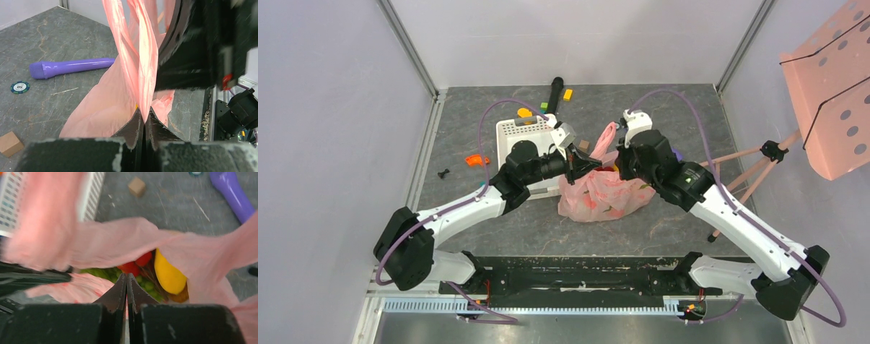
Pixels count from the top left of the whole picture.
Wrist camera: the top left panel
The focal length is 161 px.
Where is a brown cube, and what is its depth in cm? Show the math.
Position in the image: (9, 143)
Edge pixels: (3, 135), (15, 153)
Size in the image = sqrt((15 - 3)**2 + (153 - 135)**2) = 22 px
Real size ~ 4.0 cm
Distance from the camera = focal length * real size / size in the image = 161 * 4.0 / 22 = 29.3 cm
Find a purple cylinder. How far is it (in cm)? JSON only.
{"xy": [73, 68], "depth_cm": 45.7}
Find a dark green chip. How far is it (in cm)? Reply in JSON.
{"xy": [20, 87], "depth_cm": 40.3}
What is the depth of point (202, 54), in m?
0.14
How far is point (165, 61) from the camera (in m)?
0.16
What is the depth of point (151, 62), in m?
0.11
